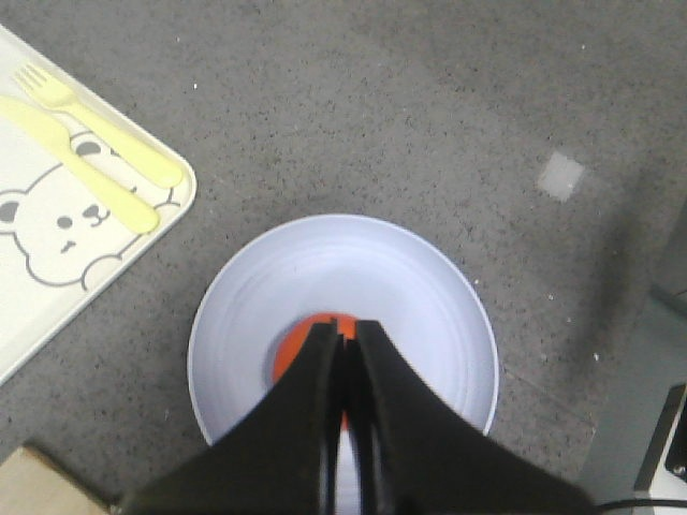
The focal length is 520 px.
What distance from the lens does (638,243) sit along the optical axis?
0.442 meters

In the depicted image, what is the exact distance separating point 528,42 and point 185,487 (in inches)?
21.58

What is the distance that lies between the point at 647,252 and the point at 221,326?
347 millimetres

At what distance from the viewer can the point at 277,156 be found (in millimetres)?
425

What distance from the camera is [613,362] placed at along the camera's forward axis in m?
0.394

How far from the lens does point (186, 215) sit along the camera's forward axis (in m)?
0.391

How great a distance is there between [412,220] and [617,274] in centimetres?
17.1

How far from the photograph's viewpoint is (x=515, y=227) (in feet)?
1.412

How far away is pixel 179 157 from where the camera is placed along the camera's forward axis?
39.3 cm

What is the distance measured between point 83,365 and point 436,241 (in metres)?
0.263

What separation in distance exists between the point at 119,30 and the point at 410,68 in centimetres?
25.6

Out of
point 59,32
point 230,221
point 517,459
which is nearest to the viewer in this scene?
point 517,459

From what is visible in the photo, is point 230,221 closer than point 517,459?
No

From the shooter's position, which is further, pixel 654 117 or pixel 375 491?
pixel 654 117

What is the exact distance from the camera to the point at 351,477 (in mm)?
318

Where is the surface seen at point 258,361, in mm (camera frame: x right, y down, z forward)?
(-58, 86, 354)

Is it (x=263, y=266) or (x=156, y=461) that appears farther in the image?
(x=263, y=266)

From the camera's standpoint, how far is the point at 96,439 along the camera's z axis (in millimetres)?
321

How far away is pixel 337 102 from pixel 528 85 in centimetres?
18.6

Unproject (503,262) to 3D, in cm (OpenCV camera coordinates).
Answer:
(12.6, 2.3, 41.6)

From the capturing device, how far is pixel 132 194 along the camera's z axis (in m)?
0.381

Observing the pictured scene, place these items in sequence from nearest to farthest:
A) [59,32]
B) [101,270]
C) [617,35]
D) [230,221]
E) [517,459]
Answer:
[517,459]
[101,270]
[230,221]
[59,32]
[617,35]

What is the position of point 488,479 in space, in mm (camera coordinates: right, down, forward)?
(17, 29, 63)
